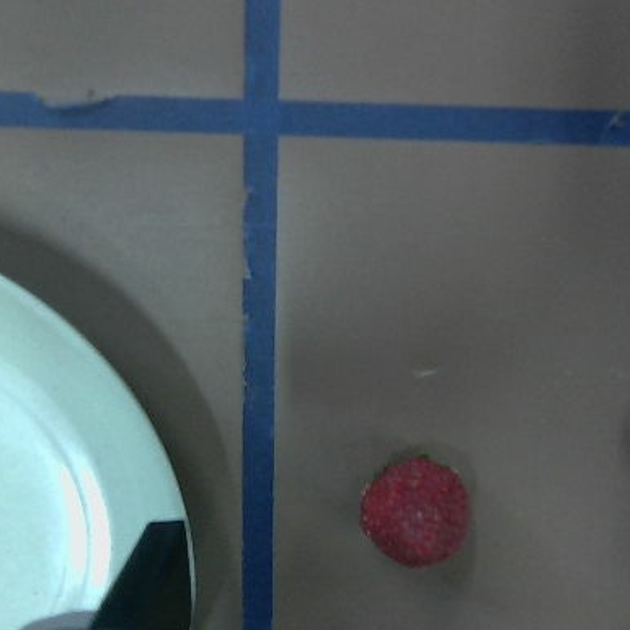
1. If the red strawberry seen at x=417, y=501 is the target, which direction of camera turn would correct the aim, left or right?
right
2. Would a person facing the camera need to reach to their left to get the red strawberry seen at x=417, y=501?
yes
